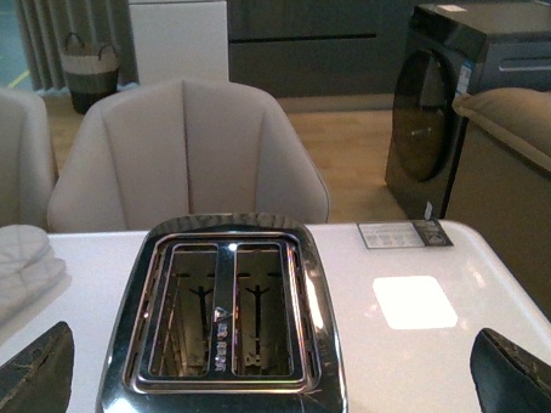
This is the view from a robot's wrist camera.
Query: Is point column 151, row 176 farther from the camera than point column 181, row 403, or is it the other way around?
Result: point column 151, row 176
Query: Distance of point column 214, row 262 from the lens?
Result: about 42.0 cm
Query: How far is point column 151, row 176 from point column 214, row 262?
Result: about 54.2 cm
